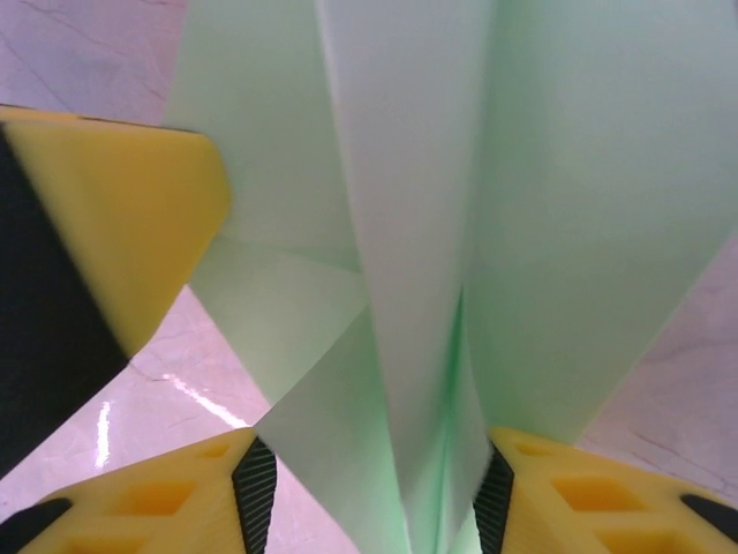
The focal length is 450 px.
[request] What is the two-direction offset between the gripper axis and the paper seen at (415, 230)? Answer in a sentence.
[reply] Aligning the claw with the paper seen at (415, 230) in the end effector's frame takes 0.8 cm right and 4.3 cm up.
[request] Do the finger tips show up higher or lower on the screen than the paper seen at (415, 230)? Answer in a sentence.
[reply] The finger tips are lower in the image.
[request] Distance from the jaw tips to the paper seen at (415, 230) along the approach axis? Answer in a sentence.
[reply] Ignoring sideways offset, the paper seen at (415, 230) is ahead of the fingertips along the approach axis by 1.2 cm.
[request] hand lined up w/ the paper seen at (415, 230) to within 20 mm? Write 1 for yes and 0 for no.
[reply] 0
